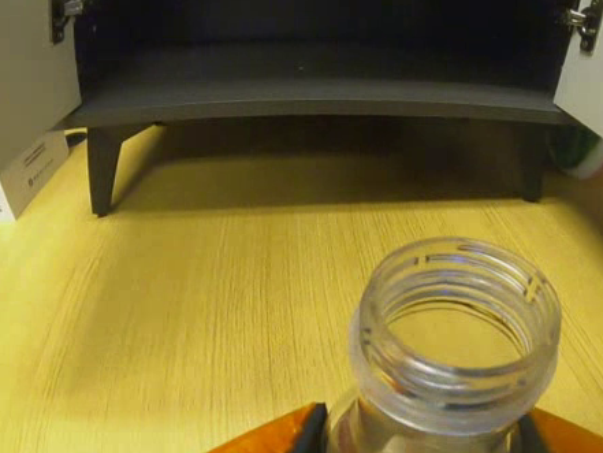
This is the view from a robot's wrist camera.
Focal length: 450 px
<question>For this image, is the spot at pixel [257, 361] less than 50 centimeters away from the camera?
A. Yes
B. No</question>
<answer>A. Yes</answer>
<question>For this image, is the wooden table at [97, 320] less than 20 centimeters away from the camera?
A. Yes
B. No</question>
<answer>B. No</answer>
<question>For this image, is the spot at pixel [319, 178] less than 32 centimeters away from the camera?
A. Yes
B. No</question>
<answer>B. No</answer>
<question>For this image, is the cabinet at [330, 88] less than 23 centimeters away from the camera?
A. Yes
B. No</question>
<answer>B. No</answer>
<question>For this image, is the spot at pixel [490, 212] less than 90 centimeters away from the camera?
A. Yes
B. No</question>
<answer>A. Yes</answer>
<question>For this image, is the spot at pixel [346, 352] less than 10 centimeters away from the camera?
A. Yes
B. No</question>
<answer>B. No</answer>
